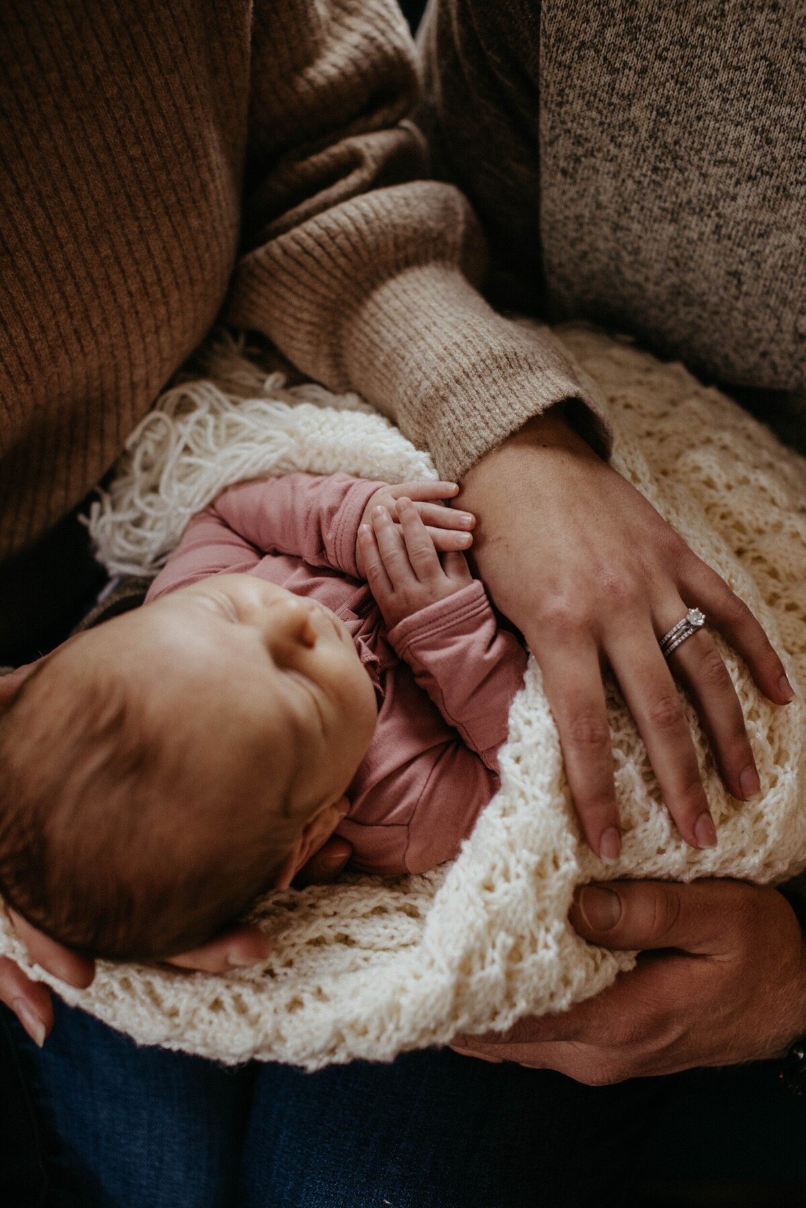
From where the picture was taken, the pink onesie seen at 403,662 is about 42 cm away.
